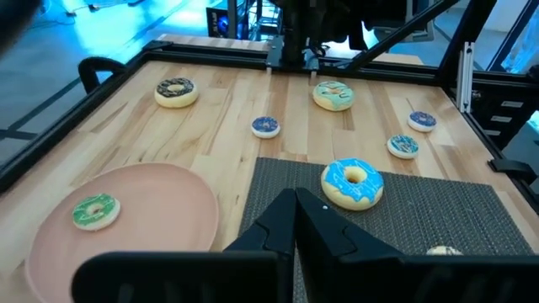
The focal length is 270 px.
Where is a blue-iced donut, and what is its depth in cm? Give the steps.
Pixel: (352, 181)
Opposite edges: (322, 184), (383, 184)
Apparent size = 383 − 322 = 61 px
Physical size ≈ 8.2 cm
Distance = focal length × physical size / apparent size = 270 × 8.2 / 61 = 36.3 cm
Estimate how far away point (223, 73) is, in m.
0.645
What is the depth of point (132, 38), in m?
3.146
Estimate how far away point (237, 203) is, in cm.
36.3
